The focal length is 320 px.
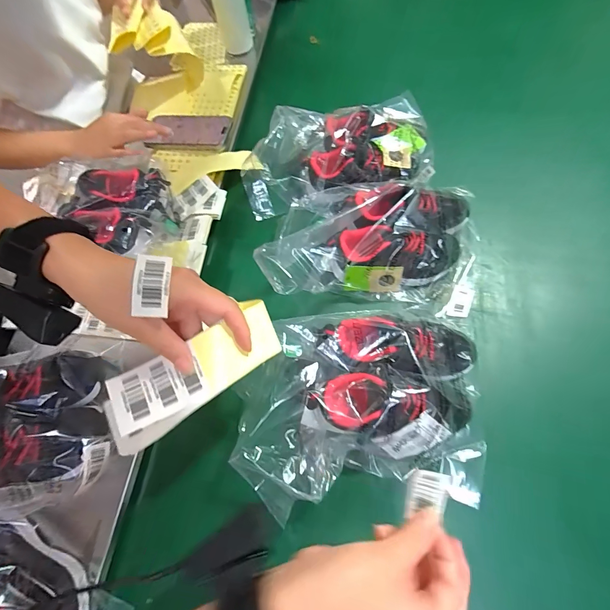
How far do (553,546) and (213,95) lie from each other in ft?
2.92

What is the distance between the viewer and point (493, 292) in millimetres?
459

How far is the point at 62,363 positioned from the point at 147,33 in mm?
535

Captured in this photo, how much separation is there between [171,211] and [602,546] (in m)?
0.74

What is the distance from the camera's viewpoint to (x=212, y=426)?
44.0 centimetres

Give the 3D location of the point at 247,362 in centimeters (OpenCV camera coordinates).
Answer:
(-5.2, 5.2, 28.9)

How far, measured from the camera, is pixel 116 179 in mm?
466

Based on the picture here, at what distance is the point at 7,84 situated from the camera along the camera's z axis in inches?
19.17

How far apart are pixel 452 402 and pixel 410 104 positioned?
51.6 cm

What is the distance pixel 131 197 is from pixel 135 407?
319 millimetres

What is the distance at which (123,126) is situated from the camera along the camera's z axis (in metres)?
0.51

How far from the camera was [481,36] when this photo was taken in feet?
3.81

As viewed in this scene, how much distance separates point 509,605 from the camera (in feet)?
1.39

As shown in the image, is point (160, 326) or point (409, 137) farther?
point (409, 137)

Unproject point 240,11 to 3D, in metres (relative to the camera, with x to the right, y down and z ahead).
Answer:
(-0.133, -0.602, 0.662)

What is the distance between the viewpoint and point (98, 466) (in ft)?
1.14

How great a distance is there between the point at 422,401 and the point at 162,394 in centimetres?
25.4

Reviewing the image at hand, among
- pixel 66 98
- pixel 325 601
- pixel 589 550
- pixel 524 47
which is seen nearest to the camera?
pixel 325 601

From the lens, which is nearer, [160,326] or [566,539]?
[160,326]

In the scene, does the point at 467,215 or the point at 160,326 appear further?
the point at 467,215

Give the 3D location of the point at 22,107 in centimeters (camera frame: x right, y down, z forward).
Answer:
(-46.9, -32.8, 53.6)

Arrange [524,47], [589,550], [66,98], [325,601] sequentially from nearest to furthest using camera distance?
1. [325,601]
2. [589,550]
3. [66,98]
4. [524,47]

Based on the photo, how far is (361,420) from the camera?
13.77 inches
